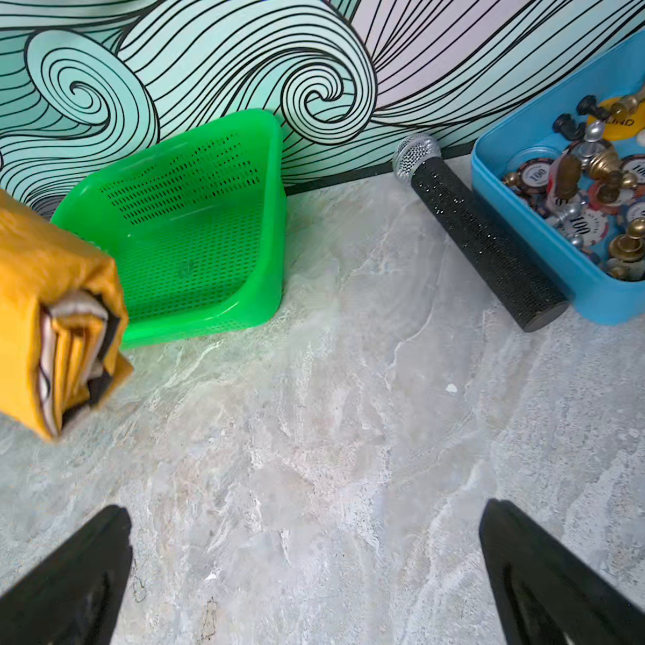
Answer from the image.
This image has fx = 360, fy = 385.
the blue tray at (612, 305) offset left or right of the fingertips - right 8.9in
